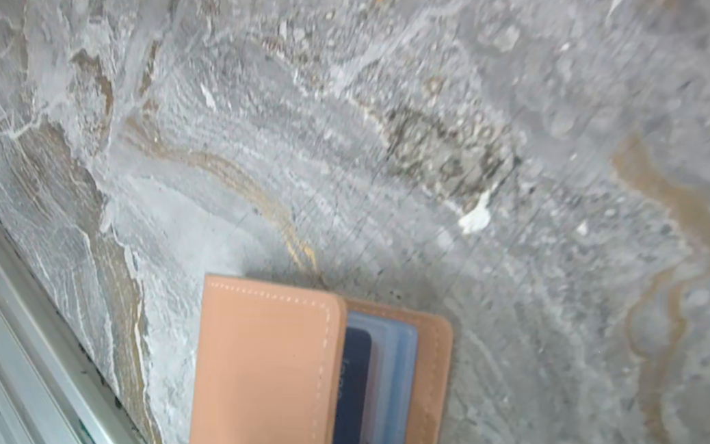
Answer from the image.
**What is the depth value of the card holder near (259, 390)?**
Approx. 11.4 centimetres

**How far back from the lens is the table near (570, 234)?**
Approx. 12.8 centimetres

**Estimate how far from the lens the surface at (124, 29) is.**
Approx. 20.7 centimetres

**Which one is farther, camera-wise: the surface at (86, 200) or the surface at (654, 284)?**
The surface at (86, 200)

